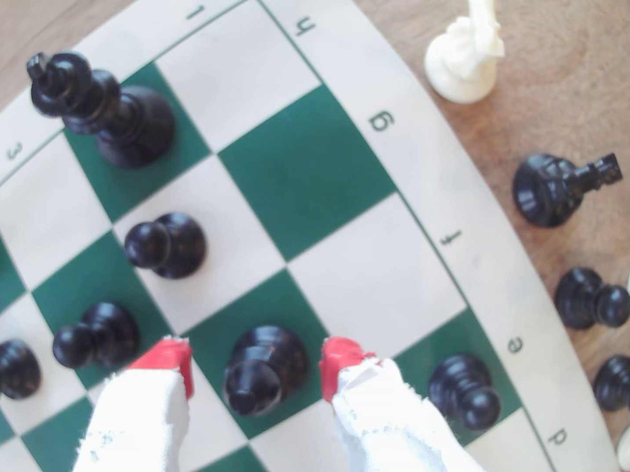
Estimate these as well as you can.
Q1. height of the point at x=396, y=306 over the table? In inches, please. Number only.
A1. 0.0

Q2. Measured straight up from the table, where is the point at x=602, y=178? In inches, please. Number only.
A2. 1.4

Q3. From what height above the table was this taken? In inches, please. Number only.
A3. 5.9

